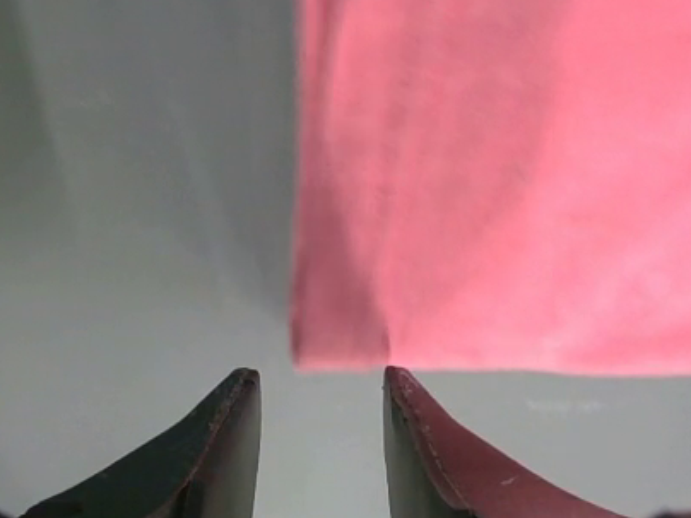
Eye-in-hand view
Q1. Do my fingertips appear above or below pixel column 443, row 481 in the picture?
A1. Above

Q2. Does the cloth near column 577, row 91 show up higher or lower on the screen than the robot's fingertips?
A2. Higher

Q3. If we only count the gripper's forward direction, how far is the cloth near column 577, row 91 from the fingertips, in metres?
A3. 0.030 metres

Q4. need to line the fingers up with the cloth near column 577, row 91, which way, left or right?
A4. Right

